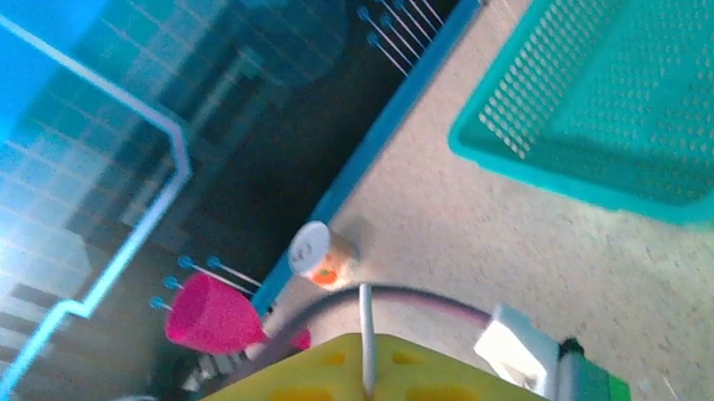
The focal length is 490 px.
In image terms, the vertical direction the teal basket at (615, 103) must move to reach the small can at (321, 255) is down.
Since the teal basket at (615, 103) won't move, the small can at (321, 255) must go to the right in the image to meet it.
